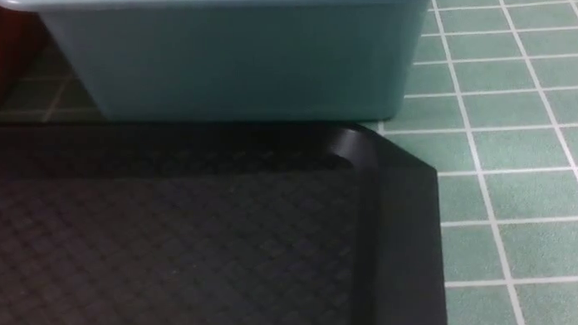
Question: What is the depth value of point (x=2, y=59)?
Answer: 47.3 centimeters.

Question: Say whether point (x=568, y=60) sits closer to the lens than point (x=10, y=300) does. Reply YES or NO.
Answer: NO.

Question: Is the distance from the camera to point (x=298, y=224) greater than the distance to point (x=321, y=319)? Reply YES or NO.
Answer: YES.

